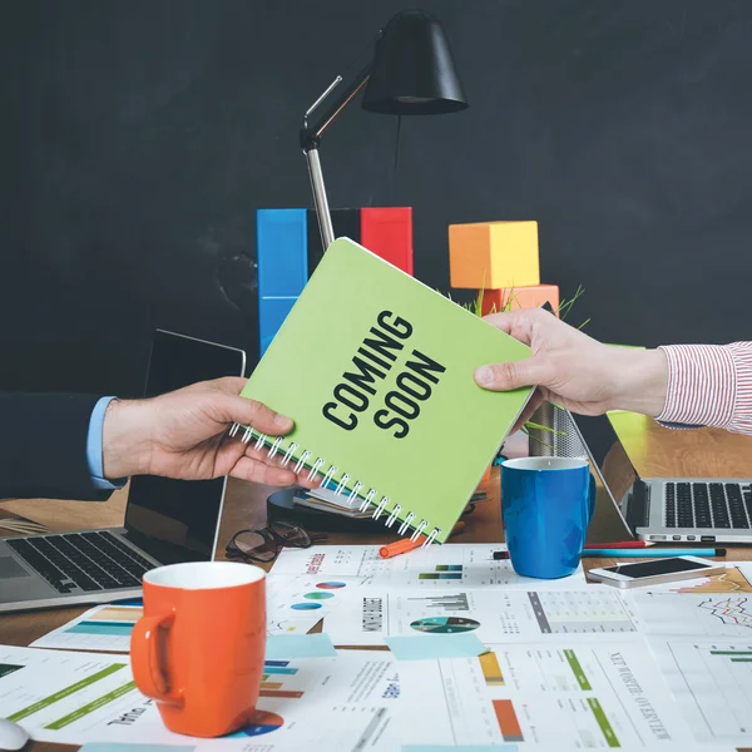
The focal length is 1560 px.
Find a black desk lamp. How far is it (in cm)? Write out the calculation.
Position in the image: (389, 90)
Edges: (311, 186), (441, 28)
Span in pixels = sqrt((441 - 311)^2 + (186 - 28)^2) = 205 px
True span ≈ 24.7 cm
Distance from the camera = focal length * true span / span in pixels = 1560 * 24.7 / 205 = 188.0 cm
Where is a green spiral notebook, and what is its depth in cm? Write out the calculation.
Position in the image: (386, 391)
Edges: (311, 276), (464, 506)
Span in pixels = sqrt((464 - 311)^2 + (506 - 276)^2) = 276 px
True span ≈ 21.7 cm
Distance from the camera = focal length * true span / span in pixels = 1560 * 21.7 / 276 = 122.7 cm
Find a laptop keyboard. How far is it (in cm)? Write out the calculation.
Position in the image: (83, 560)
Edges: (8, 544), (152, 568)
Span in pixels = sqrt((152 - 8)^2 + (568 - 544)^2) = 146 px
True span ≈ 13.1 cm
Distance from the camera = focal length * true span / span in pixels = 1560 * 13.1 / 146 = 140.0 cm
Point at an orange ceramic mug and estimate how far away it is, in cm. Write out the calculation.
Position in the image: (202, 644)
Edges: (197, 736), (206, 562)
Span in pixels = sqrt((206 - 197)^2 + (736 - 562)^2) = 174 px
True span ≈ 11.4 cm
Distance from the camera = focal length * true span / span in pixels = 1560 * 11.4 / 174 = 102.2 cm
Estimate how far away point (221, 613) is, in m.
1.012
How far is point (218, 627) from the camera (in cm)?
101.2
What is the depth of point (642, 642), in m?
1.170
